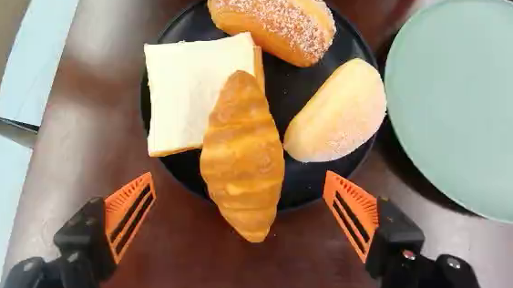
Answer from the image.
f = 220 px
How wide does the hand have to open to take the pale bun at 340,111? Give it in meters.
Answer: ~0.063 m
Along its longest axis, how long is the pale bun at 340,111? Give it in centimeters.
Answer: ~10.3 cm
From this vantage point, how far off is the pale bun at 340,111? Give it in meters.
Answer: ~0.186 m
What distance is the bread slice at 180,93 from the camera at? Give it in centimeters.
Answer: ~20.9 cm
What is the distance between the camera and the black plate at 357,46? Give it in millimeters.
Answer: ~246 mm
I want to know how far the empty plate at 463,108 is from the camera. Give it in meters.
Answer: ~0.234 m
